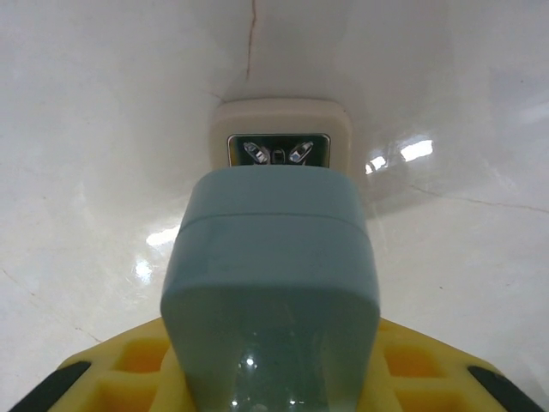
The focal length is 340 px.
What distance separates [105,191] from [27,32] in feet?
0.155

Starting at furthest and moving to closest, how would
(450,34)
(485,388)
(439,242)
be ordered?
1. (439,242)
2. (450,34)
3. (485,388)

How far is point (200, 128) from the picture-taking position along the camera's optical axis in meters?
0.097

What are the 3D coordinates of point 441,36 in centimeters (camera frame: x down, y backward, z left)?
(-4.2, -8.2, -4.1)

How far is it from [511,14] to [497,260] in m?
0.079

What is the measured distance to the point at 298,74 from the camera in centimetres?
8.8

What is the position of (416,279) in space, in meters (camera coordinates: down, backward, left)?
(0.027, -0.124, -0.053)

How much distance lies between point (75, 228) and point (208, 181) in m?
0.075

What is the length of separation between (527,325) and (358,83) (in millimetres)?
122

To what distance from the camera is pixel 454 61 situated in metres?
0.085

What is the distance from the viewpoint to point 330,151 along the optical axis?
93 mm

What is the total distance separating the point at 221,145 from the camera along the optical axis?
94 mm

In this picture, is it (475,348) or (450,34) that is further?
(475,348)

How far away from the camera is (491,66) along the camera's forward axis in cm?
8.5

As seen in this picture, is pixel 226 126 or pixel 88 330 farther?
pixel 88 330

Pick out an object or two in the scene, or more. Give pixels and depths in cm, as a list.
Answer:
- pale blue-grey block (270, 267): 5.4 cm

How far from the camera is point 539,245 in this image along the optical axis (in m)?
0.114

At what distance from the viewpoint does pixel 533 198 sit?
10.4 centimetres
